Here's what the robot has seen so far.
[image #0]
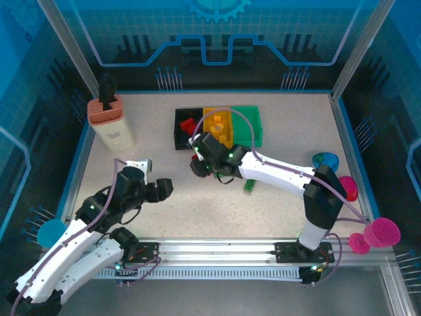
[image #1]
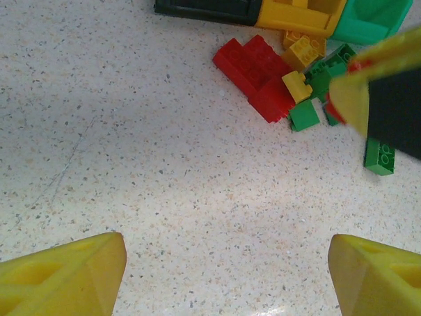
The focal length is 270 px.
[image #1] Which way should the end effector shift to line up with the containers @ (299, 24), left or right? right
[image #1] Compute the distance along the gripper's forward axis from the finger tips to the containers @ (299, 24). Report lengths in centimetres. 31.4
